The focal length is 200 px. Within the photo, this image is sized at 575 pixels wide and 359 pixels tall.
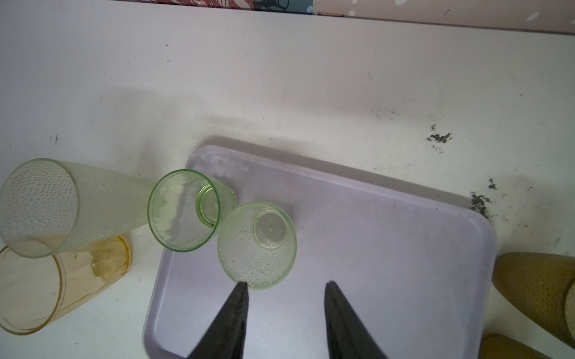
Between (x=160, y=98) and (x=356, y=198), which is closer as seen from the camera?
(x=356, y=198)

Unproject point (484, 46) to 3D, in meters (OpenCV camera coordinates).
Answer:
(0.250, -0.154, 0.255)

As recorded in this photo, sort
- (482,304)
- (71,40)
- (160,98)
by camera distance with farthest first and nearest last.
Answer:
(71,40) > (160,98) > (482,304)

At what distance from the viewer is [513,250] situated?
0.771 ft

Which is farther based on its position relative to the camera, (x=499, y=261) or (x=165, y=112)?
(x=165, y=112)

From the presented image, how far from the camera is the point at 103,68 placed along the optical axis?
0.305 m

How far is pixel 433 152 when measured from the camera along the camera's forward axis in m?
0.252

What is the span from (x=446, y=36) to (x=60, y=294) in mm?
505

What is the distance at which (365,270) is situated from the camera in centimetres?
24.6

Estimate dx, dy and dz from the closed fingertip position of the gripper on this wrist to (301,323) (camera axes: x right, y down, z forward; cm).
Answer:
(1.9, 12.0, 15.5)

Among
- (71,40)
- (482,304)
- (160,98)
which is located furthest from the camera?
(71,40)

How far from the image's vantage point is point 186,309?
264 millimetres

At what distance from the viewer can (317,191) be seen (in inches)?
10.17

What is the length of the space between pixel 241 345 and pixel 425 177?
0.858 ft

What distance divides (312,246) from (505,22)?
0.370 meters

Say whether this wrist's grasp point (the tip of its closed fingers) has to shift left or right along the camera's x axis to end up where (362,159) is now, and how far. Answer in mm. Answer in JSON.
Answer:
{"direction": "right", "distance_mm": 98}

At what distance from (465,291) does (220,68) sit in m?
0.407

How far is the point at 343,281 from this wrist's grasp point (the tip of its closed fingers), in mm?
183

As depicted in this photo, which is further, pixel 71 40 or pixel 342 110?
pixel 71 40

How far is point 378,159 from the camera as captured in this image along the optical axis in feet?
0.845

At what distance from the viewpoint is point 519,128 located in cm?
24.4

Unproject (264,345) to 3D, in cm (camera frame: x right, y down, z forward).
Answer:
(-2.7, 19.9, 25.2)

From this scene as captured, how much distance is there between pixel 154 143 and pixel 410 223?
14.00 inches

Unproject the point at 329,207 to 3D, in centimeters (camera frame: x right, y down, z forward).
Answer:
(5.4, 3.7, 25.6)

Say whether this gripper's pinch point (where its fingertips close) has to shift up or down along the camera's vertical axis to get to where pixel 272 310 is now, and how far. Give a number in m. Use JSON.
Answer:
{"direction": "down", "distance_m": 0.107}

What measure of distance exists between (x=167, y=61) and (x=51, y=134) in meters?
0.206

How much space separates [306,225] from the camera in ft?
0.843
